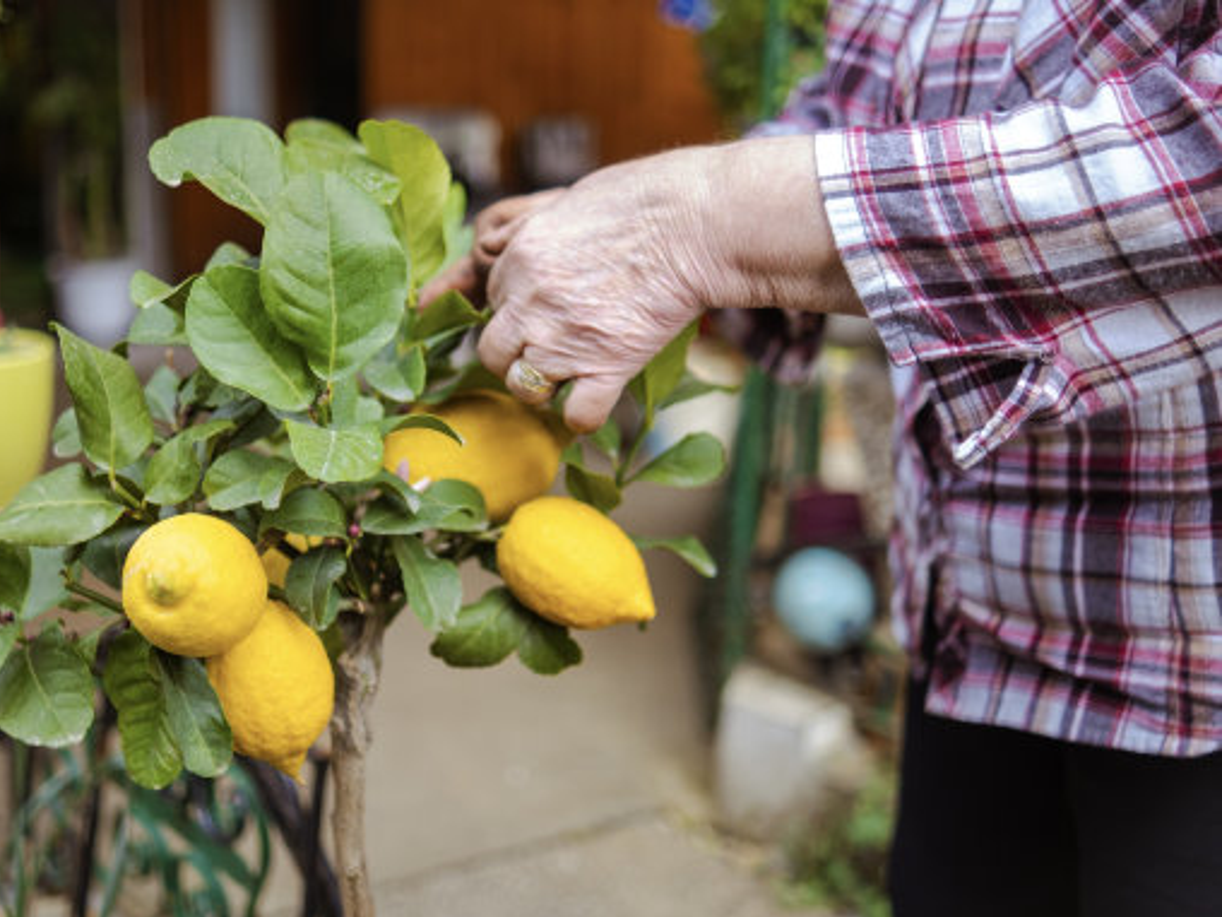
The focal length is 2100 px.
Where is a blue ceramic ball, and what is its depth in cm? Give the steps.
Location: (823, 598)
Opposite edges: (787, 559), (862, 639)
Span in the image = sqrt((862 - 787)**2 + (639 - 559)**2) = 110 px
Actual span ~ 12.4 cm
Distance from the camera = focal length * actual span / span in the image = 2100 * 12.4 / 110 = 236.7 cm
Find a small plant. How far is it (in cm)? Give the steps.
Location: (275, 480)
Opposite edges: (8, 732), (463, 299)
Span in the image = sqrt((463 - 8)**2 + (732 - 299)**2) = 628 px
Actual span ~ 32.8 cm
Distance from the camera = focal length * actual span / span in the image = 2100 * 32.8 / 628 = 109.7 cm
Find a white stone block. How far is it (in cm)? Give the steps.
Location: (778, 752)
Opposite edges: (756, 836), (792, 679)
Span in the image = sqrt((792 - 756)**2 + (836 - 679)**2) = 161 px
Actual span ~ 17.9 cm
Distance from the camera = focal length * actual span / span in the image = 2100 * 17.9 / 161 = 233.5 cm
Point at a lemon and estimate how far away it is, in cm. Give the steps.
Location: (484, 451)
Opposite edges: (386, 441), (559, 456)
Span in the image = sqrt((559 - 386)**2 + (456 - 441)**2) = 174 px
Actual span ~ 9.6 cm
Distance from the camera = focal length * actual span / span in the image = 2100 * 9.6 / 174 = 115.9 cm
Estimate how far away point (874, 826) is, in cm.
220.7
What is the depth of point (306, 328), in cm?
107.3
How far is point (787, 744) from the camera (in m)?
2.314
